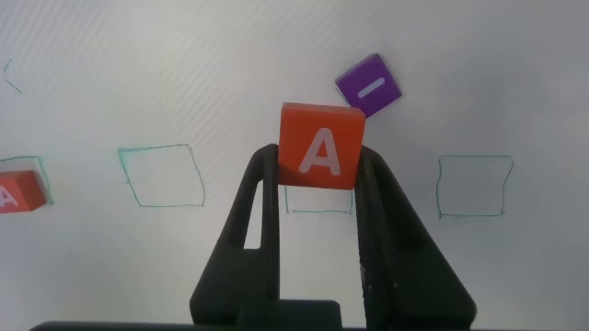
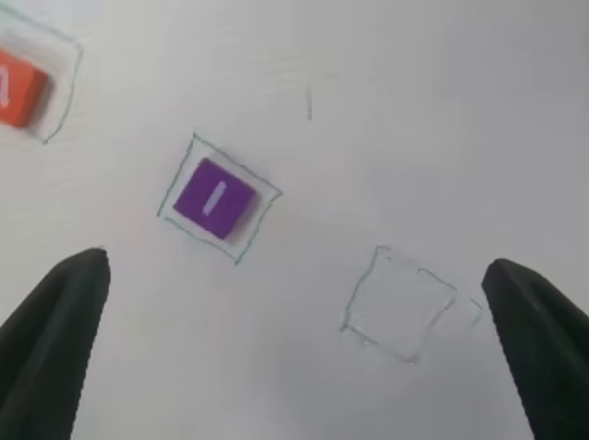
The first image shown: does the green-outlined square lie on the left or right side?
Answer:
Left.
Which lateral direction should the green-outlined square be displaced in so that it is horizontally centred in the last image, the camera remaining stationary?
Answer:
Right.
